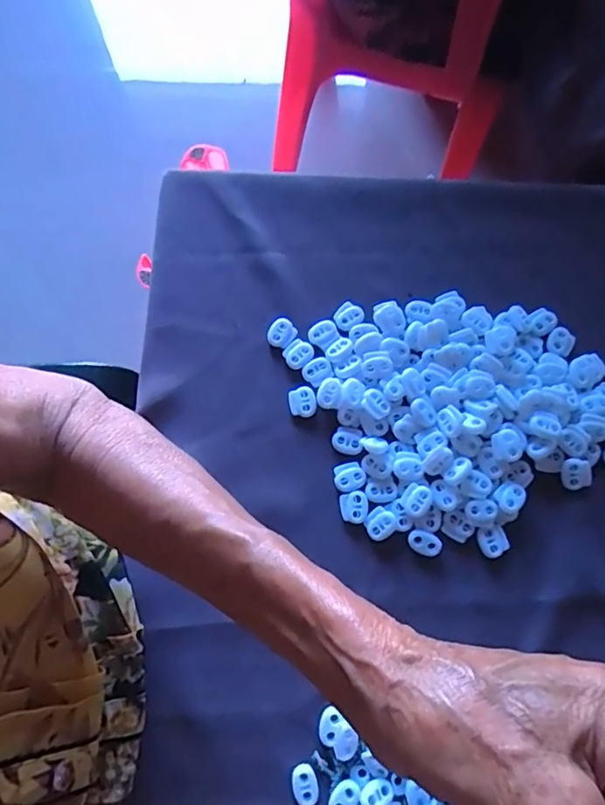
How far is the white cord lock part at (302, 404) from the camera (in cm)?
39.1
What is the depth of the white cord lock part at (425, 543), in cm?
36.7
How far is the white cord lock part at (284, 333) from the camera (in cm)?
40.5
